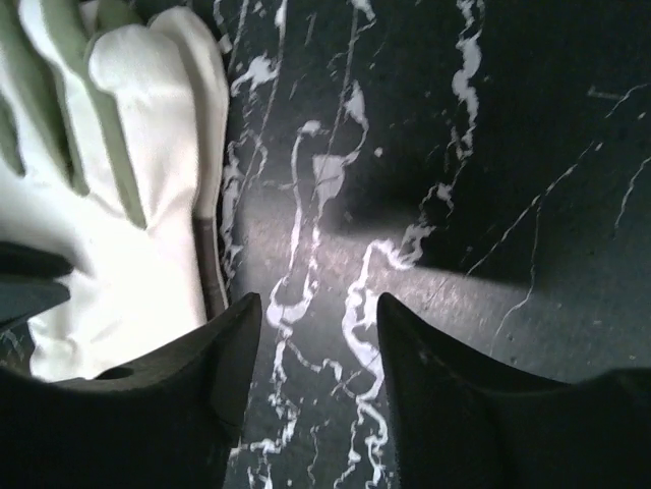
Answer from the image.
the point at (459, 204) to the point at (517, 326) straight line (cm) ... 5
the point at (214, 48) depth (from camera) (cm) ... 15
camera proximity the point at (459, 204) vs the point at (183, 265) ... point at (459, 204)
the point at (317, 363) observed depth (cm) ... 20
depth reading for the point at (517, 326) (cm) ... 16
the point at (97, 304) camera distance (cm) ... 23
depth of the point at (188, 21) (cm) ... 15
